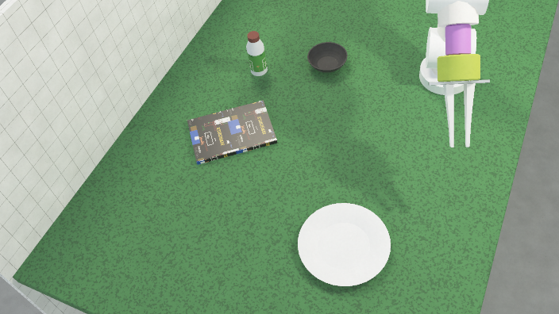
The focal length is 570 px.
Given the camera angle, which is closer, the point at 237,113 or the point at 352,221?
the point at 352,221

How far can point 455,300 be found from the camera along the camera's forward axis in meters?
1.115

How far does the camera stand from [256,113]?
4.691 ft

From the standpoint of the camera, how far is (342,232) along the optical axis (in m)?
1.220

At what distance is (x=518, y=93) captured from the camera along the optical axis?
4.606ft

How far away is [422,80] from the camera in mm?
1436

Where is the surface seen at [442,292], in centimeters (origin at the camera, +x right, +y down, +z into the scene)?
(32.2, 26.7, 112.7)

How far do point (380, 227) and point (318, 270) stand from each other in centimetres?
16.4

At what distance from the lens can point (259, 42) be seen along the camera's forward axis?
144.6 centimetres

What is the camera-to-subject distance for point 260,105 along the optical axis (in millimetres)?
1446

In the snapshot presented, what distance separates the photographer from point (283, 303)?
1.145 m

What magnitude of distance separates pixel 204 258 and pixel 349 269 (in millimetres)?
308

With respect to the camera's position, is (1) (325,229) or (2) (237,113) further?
(2) (237,113)

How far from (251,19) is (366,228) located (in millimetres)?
762

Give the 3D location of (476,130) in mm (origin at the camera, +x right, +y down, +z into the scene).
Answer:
(467, -63, 1351)

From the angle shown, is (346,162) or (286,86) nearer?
(346,162)

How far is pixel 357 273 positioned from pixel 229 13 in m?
0.902
